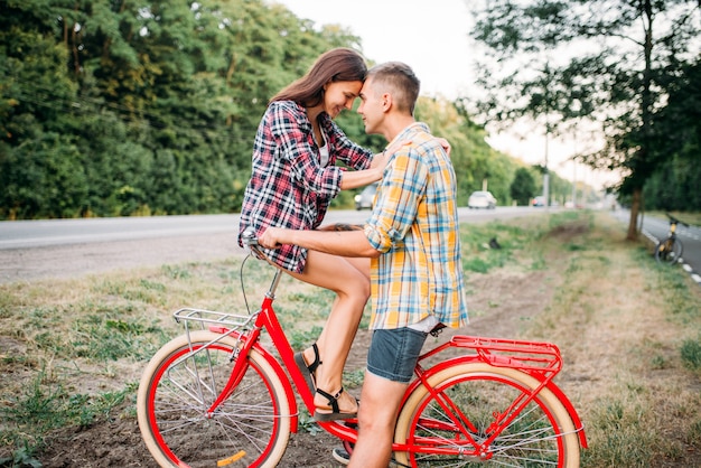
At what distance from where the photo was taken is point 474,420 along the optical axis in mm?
3371

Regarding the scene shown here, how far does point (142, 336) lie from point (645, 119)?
16004 millimetres

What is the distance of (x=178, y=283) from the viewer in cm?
708

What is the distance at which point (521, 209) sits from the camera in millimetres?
57438

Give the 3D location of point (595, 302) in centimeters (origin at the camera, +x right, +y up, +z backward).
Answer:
(367, -103, -786)

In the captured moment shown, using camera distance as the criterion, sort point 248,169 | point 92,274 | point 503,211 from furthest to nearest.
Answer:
point 503,211 > point 248,169 > point 92,274

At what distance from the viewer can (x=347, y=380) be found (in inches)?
171

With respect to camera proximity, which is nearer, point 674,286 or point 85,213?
point 674,286

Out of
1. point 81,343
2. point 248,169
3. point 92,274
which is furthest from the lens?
point 248,169

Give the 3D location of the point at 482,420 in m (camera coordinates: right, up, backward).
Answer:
(0.82, -1.17, -3.29)

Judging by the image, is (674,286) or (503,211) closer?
(674,286)

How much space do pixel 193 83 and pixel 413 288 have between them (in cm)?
2781

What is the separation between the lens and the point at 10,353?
4129 millimetres

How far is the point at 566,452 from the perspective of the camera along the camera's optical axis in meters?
2.38

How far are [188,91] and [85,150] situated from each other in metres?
8.17

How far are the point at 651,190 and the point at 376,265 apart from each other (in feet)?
243

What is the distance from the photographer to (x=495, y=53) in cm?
1852

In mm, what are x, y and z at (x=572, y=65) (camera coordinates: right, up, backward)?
(7168, 5435, -16906)

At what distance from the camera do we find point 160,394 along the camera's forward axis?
319cm

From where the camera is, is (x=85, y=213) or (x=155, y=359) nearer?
(x=155, y=359)

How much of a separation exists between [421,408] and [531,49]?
1794 cm

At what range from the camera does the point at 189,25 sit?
26.8 m

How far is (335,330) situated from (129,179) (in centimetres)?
2230
